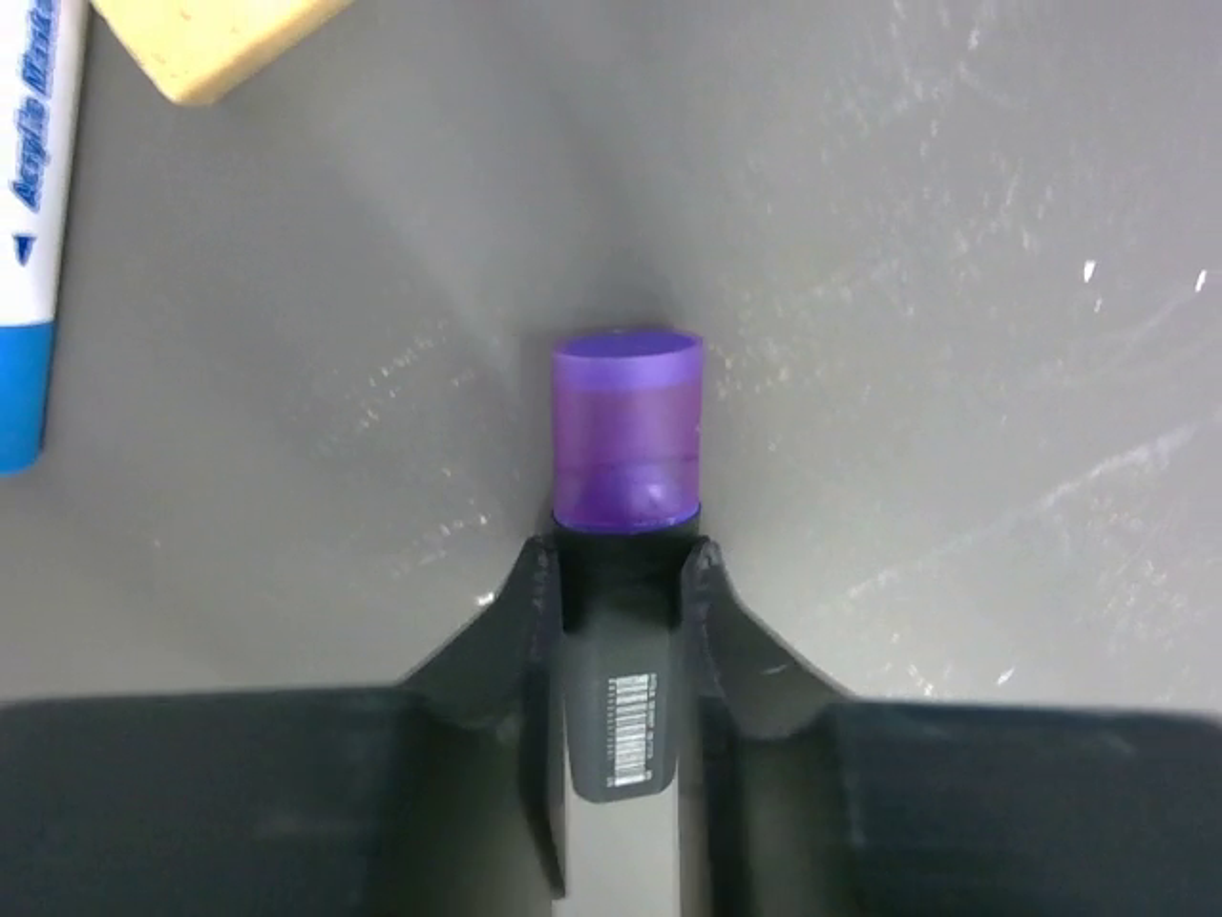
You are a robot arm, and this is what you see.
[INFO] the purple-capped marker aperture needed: 2.5cm.
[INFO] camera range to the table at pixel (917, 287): 13.1cm.
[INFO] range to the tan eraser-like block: 10.0cm.
